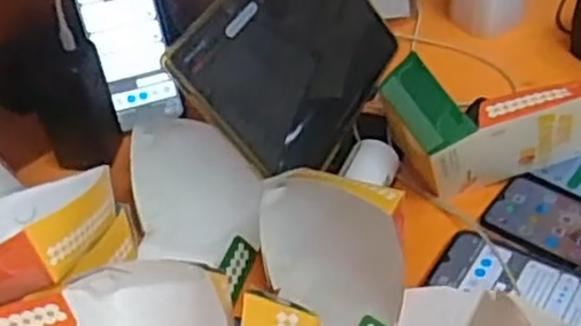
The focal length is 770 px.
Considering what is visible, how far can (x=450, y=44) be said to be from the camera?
0.90 m

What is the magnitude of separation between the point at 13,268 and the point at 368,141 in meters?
0.32

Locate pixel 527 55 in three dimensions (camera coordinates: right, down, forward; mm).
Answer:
(275, -125, 872)

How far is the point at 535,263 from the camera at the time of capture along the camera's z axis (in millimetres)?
642

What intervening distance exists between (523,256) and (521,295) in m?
0.04

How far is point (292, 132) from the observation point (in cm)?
78.4

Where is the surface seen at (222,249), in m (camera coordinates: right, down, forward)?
(-0.062, 0.079, 0.724)

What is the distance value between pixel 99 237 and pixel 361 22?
33.0 centimetres

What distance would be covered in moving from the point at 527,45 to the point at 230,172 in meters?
0.40

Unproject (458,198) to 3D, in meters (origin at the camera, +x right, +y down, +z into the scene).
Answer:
(0.158, 0.033, 0.719)

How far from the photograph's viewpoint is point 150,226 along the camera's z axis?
2.360 ft

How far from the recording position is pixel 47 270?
1.827 ft

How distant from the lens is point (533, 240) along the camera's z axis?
666 millimetres

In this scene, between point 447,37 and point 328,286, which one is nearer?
point 328,286

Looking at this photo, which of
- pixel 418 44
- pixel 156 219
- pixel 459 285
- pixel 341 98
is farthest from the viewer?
pixel 418 44

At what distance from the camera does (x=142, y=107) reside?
83.1 centimetres

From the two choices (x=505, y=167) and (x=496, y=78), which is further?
(x=496, y=78)

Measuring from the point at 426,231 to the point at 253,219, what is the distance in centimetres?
16.0

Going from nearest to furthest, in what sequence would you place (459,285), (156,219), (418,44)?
(459,285)
(156,219)
(418,44)

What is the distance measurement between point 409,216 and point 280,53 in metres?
0.20

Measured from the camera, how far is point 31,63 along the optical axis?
91.9 cm

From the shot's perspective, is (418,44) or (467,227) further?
(418,44)

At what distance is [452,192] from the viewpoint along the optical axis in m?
0.71
